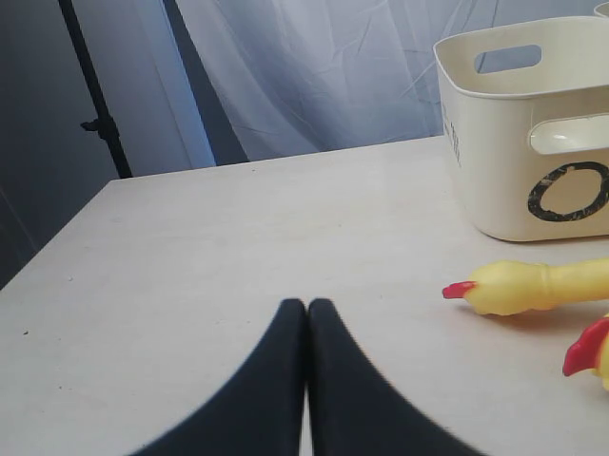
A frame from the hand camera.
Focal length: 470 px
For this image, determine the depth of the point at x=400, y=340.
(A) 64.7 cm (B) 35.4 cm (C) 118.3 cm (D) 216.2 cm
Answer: B
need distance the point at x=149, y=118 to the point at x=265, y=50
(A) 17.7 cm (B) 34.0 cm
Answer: B
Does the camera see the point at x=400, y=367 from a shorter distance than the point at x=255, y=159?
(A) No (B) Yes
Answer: B
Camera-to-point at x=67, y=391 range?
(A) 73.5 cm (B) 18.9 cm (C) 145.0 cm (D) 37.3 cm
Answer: D
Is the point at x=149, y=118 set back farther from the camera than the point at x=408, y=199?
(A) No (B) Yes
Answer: B
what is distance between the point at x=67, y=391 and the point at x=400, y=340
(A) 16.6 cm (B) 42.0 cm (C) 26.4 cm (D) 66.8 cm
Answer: C
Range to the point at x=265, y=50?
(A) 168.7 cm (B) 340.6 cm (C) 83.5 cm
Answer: C
